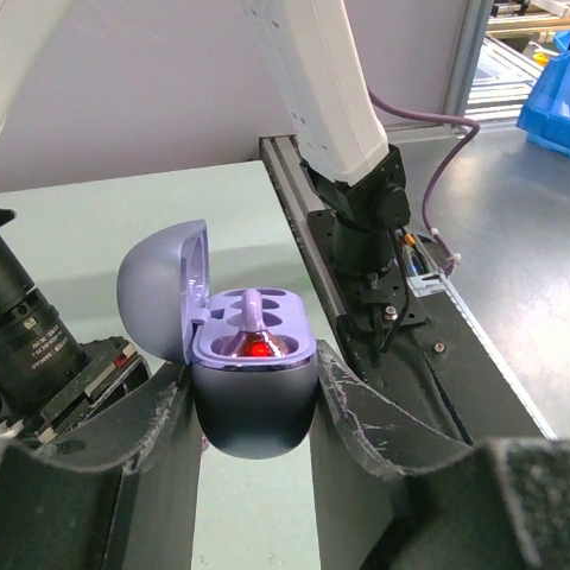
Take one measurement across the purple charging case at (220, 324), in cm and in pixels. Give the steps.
Real size ≈ 5.5 cm
Edge pixels: (152, 235), (305, 435)
Size in the image = √((305 − 152)² + (435 − 235)²) = 252 px
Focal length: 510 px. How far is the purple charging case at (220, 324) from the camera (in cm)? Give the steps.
Depth = focal length × real size ÷ size in the image = 510 × 5.5 ÷ 252 = 11.1 cm
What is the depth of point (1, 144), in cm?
69.1
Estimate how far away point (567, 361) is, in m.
0.46
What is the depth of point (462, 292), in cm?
52.3
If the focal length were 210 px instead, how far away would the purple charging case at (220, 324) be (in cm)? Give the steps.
Depth = focal length × real size ÷ size in the image = 210 × 5.5 ÷ 252 = 4.6 cm
